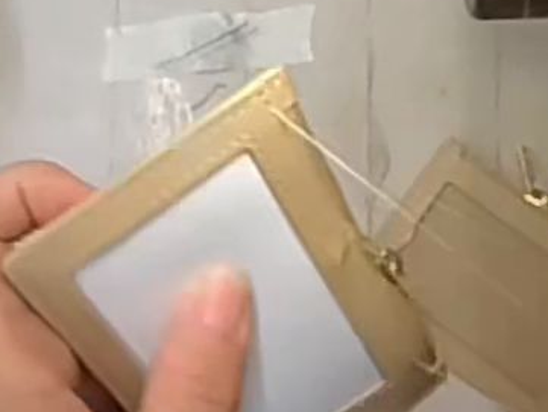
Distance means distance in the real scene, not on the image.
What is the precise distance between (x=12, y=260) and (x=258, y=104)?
63mm

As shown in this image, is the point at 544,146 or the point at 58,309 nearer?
the point at 58,309

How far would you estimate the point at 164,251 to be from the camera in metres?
0.237

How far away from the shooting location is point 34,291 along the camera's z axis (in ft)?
0.740

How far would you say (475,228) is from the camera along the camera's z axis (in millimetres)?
420

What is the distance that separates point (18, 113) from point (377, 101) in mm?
148

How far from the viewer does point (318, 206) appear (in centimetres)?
24.5

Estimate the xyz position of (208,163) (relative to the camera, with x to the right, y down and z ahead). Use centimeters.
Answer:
(-1.4, -0.9, 23.1)

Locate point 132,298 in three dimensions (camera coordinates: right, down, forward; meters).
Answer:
(-0.032, 0.021, 0.237)

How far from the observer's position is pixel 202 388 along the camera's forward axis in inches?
9.05

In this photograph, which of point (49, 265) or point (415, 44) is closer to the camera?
point (49, 265)

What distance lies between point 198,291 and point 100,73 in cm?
21.4

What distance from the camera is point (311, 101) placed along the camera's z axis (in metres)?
0.431

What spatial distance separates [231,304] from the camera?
0.244 m

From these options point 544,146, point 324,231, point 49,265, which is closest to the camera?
point 49,265

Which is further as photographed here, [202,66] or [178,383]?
[202,66]

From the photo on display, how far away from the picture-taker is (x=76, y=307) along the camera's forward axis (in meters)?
0.232

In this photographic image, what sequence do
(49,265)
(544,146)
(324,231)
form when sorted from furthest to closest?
(544,146) → (324,231) → (49,265)

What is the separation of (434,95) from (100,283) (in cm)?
23.6

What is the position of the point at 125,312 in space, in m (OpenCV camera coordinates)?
(-0.034, 0.024, 0.238)

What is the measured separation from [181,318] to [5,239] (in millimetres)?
44

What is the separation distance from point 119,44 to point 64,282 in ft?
0.739

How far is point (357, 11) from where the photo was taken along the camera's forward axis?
0.440m
